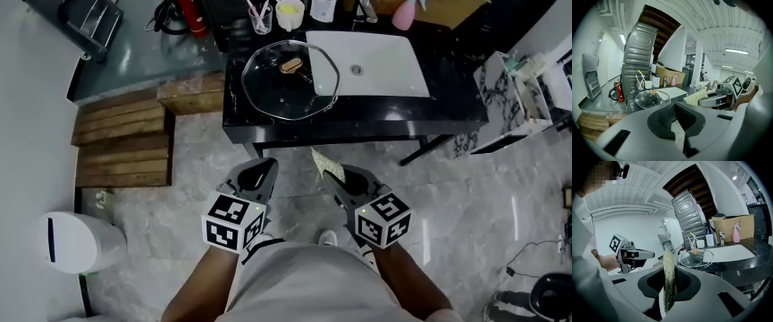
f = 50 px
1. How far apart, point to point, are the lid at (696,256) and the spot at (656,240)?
2.03 m.
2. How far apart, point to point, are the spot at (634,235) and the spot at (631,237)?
0.13 m.
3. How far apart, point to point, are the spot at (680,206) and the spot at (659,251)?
1.97 m.
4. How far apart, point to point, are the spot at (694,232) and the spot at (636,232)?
1.95 m.
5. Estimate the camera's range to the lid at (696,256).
0.40 m.
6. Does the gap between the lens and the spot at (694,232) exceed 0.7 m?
Yes.
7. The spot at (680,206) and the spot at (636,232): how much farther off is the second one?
0.67 m.
